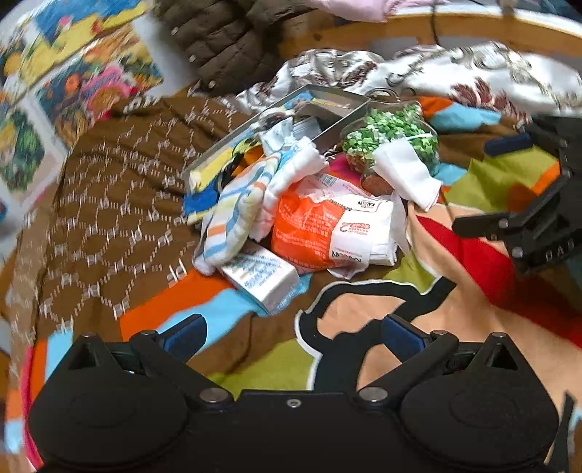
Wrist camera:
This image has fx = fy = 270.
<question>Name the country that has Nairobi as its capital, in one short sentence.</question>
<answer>Nairobi is the capital of Kenya.</answer>
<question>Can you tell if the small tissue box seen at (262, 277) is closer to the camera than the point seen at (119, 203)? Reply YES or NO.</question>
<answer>YES</answer>
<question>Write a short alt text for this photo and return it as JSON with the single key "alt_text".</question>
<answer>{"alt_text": "A cluster of packets, cloth and containers on a colourful patterned fabric, with black gripper parts in the foreground."}</answer>
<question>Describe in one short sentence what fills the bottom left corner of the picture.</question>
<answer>It is a black, rounded mechanical part that looks like one side of a gripper.</answer>
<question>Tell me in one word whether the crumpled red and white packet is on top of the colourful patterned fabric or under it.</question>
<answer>On</answer>
